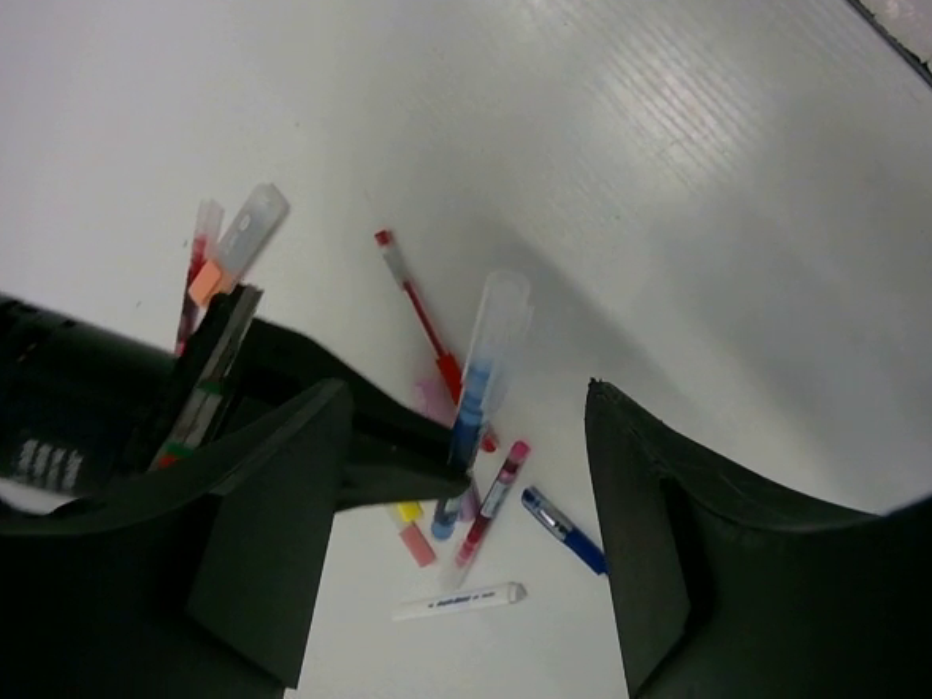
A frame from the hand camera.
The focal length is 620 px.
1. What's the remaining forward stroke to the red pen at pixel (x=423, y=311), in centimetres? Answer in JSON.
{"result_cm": 16.6}
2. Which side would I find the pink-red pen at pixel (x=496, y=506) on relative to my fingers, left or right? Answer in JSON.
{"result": "right"}
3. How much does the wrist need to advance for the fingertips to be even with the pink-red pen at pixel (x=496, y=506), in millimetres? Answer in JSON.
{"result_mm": 81}
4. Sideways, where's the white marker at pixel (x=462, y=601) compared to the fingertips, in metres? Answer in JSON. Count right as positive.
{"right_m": -0.013}
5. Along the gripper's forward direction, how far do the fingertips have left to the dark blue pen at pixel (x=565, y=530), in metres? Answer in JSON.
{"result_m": 0.062}
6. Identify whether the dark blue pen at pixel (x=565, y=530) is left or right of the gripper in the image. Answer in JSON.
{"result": "right"}
